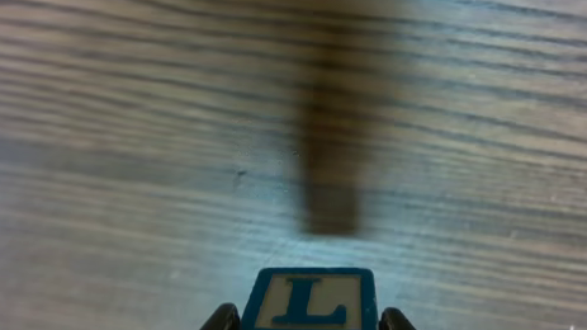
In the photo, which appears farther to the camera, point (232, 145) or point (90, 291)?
point (90, 291)

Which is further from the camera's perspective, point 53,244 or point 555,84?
point 53,244

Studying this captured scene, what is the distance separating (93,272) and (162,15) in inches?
3.90

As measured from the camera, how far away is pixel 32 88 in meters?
0.13

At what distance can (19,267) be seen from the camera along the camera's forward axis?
0.16m

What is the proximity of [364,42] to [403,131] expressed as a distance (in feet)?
0.09

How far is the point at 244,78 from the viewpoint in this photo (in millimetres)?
122

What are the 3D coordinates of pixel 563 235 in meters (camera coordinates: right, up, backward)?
(0.086, -0.022, -0.126)

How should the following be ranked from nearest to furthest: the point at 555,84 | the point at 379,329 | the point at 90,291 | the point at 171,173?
the point at 379,329, the point at 555,84, the point at 171,173, the point at 90,291

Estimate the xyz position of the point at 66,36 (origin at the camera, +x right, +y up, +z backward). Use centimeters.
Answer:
(-6.7, 3.8, -12.4)

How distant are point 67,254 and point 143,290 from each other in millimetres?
31

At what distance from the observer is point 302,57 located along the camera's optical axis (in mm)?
117

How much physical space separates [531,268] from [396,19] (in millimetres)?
92

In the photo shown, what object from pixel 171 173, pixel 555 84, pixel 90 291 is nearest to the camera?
pixel 555 84

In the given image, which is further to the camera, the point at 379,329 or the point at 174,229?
the point at 174,229

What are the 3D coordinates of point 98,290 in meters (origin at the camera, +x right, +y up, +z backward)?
(-0.075, -0.048, -0.160)

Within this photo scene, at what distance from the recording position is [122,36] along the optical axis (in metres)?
0.12

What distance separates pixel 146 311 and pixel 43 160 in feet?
0.22

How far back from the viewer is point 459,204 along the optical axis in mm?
127

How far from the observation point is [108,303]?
0.530 ft

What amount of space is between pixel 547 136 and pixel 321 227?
7.3 cm

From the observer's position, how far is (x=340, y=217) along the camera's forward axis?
13.4 cm

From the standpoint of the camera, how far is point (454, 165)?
12.3 centimetres
